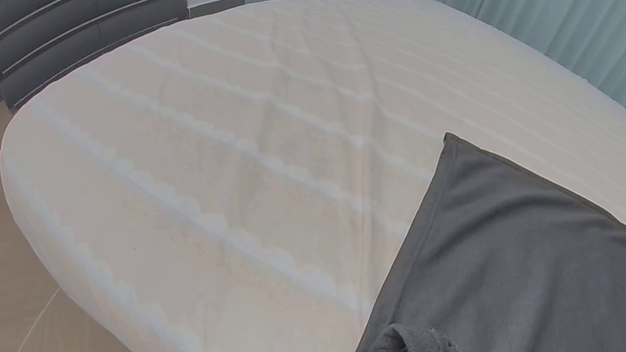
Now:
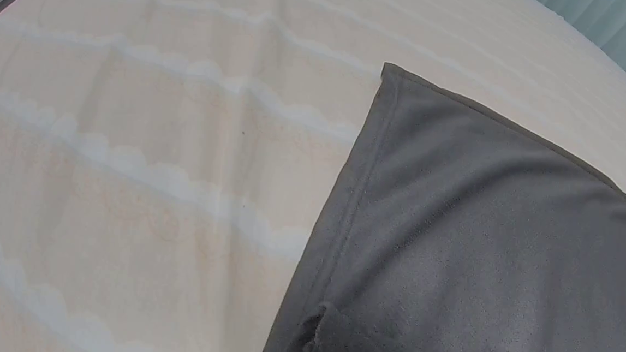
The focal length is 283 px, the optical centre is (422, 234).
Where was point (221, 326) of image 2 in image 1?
[363, 263]
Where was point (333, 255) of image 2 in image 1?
[423, 236]
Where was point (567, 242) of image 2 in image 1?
[567, 249]
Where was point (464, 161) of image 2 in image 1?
[497, 195]
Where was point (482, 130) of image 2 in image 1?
[509, 177]
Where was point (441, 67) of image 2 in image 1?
[482, 135]
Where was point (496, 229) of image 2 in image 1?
[517, 235]
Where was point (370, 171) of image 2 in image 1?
[442, 196]
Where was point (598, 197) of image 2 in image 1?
[598, 224]
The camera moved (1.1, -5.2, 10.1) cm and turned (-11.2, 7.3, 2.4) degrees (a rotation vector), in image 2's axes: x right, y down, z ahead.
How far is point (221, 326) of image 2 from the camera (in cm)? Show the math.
Match in image 1: (363, 263)
Lens distortion: too large to triangulate
Estimated depth ~ 9.4 cm
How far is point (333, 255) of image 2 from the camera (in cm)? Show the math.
Match in image 1: (423, 236)
Lens distortion: small
Corrected for the turn = (423, 236) rotated by (11.2, -7.3, -2.4) degrees = (385, 181)
Shift in y = 181 - 255 = -74 px
Pixels from centre = 181 - 234 = -53 px
Depth = (focal length * move down - pixels from centre * move ahead) / shift = (283 * (-5.2) - (-53) * 10.1) / (-74) = (-1471.6 - (-535.3)) / (-74) = -936.3 / (-74) = 12.7 cm
